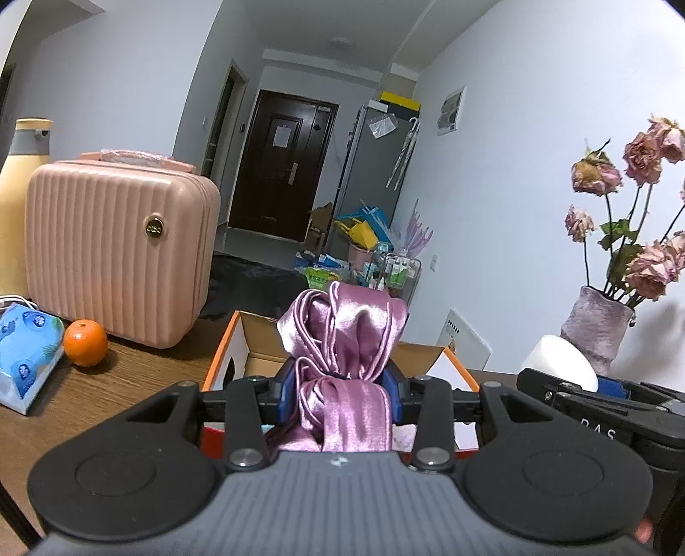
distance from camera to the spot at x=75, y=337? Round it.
1 foot
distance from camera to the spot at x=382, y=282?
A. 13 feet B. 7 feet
B.
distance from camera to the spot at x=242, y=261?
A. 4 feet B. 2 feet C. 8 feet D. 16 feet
A.
